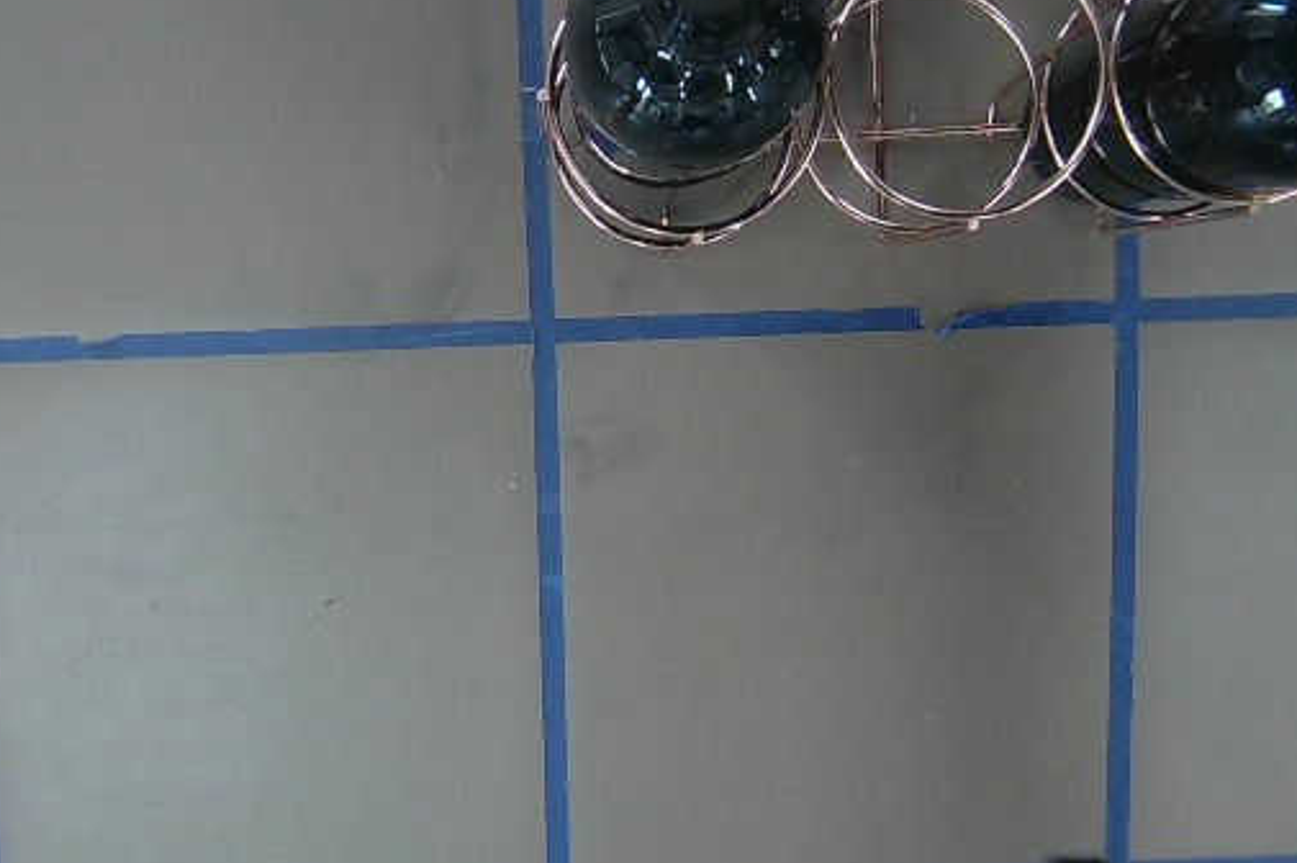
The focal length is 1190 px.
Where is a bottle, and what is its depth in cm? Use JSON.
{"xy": [697, 14], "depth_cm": 27.7}
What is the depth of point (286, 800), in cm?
50.6
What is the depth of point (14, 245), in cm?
48.2
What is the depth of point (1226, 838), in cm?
50.4
